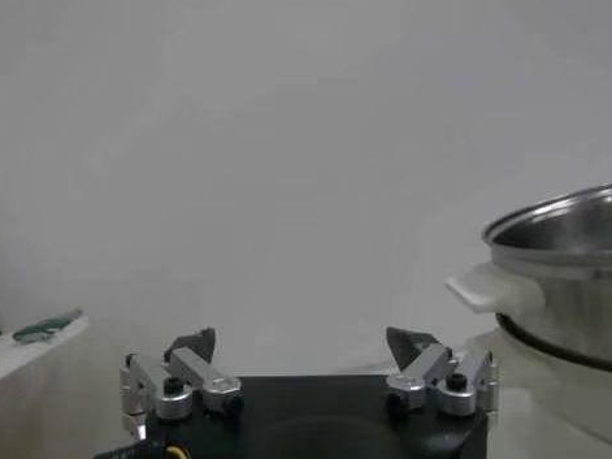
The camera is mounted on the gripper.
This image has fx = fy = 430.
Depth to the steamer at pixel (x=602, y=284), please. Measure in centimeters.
Looking through the camera, the steamer at pixel (x=602, y=284) is about 25.1cm away.
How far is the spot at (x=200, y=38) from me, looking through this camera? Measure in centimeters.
From the viewpoint of this photo, the spot at (x=200, y=38) is 64.6cm away.
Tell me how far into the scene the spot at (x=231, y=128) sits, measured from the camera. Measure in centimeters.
The distance between the lens and the spot at (x=231, y=128) is 65.4cm.
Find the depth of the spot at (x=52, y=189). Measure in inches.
The depth of the spot at (x=52, y=189) is 26.6in.
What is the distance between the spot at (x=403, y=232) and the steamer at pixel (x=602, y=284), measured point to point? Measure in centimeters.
The estimated distance from the steamer at pixel (x=602, y=284) to the spot at (x=403, y=232) is 40.6cm.
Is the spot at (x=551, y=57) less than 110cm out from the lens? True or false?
true
